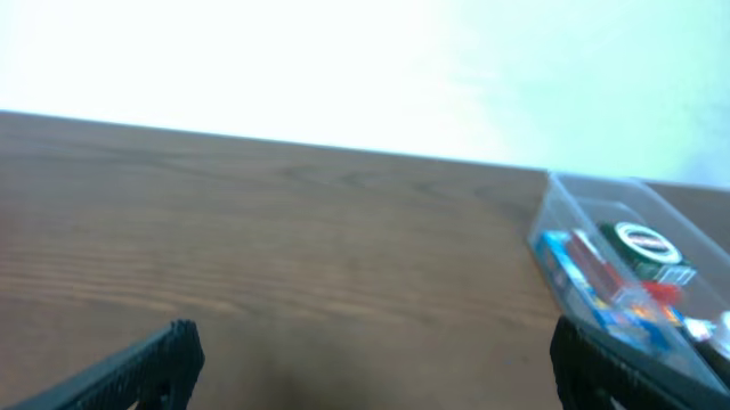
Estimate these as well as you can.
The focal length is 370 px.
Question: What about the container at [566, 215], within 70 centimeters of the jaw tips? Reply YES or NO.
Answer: YES

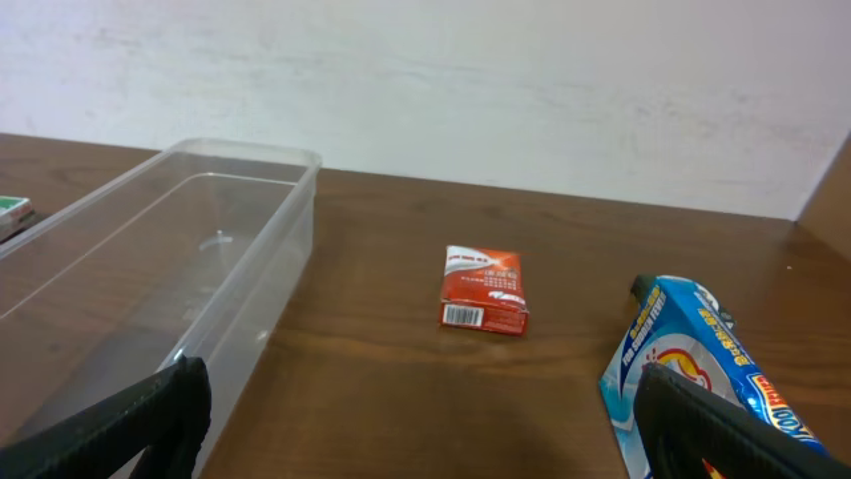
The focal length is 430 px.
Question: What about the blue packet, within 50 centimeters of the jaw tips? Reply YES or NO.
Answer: YES

